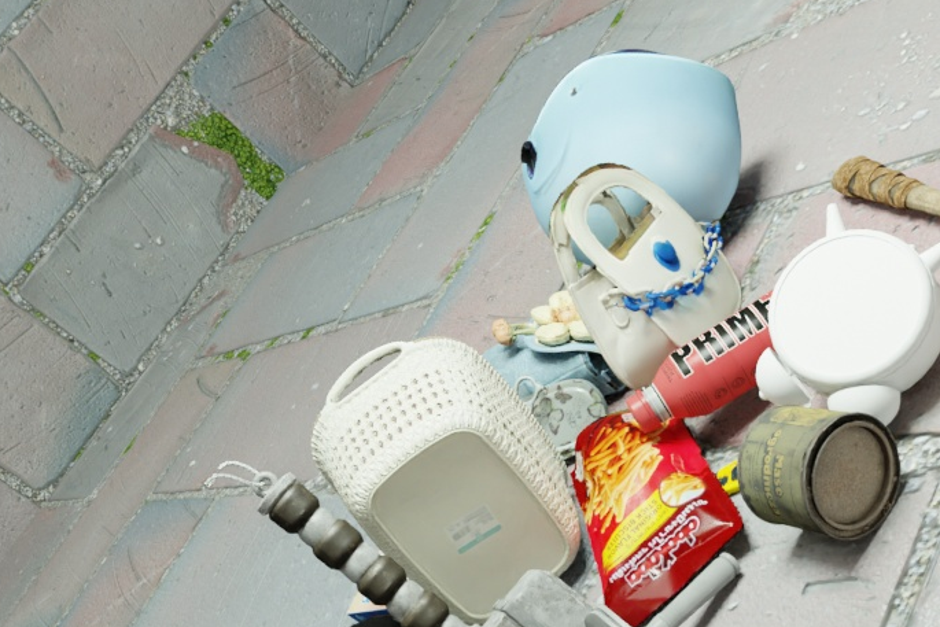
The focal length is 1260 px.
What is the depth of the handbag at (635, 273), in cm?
116.1
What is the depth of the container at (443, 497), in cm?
111.0
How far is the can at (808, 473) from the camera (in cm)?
89.7
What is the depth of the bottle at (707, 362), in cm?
107.2
